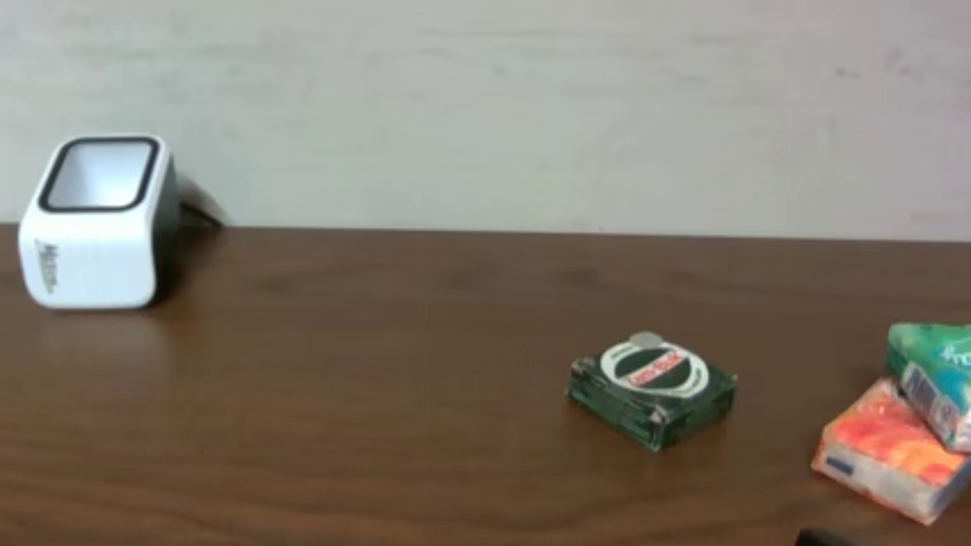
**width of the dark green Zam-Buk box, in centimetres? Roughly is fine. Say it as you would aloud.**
seven centimetres

